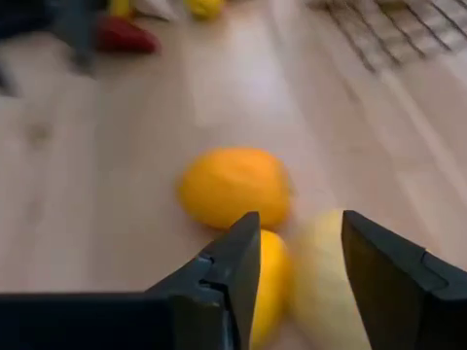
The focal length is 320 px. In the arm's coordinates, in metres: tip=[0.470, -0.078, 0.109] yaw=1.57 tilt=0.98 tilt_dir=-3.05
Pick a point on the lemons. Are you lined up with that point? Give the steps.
Lemons: pixel (322, 282)
Going straight down, the gripper lands at: (305, 281)
Gap right in the picture ≈ 0.008 m
Gap up in the picture ≈ -0.002 m
Picture right, in the arm's axes = (cos(yaw), sin(yaw)) = (cos(1.57), sin(1.57)) = (0.001, 1.000)
Picture up, in the arm's axes = (-sin(yaw), cos(yaw)) = (-1.000, 0.001)
Move = gap right × picture right + gap up × picture up = 0.008 × (0.001, 1.000) + (-0.002) × (-1.000, 0.001) = (0.002, 0.008) m
Target = tip + move = (0.470, -0.078) + (0.002, 0.008) = (0.472, -0.070) m
Length of the move = √(0.002² + 0.008²) = 0.008 m
Lined up (within 0.02 m)? 0.008 < 0.02, so yes
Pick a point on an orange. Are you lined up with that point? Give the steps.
Orange: pixel (234, 185)
Going straight down, the gripper lands at: (305, 281)
Gap right in the picture ≈ -0.039 m
Gap up in the picture ≈ 0.057 m
Picture right, in the arm's axes = (cos(yaw), sin(yaw)) = (cos(1.57), sin(1.57)) = (0.001, 1.000)
Picture up, in the arm's axes = (-sin(yaw), cos(yaw)) = (-1.000, 0.001)
Move = gap right × picture right + gap up × picture up = -0.039 × (0.001, 1.000) + 0.057 × (-1.000, 0.001) = (-0.057, -0.039) m
Target = tip + move = (0.470, -0.078) + (-0.057, -0.039) = (0.413, -0.117) m
Length of the move = √((-0.057)² + (-0.039)²) = 0.069 m
Lined up (within 0.02 m)? 0.069 ≥ 0.02, so no
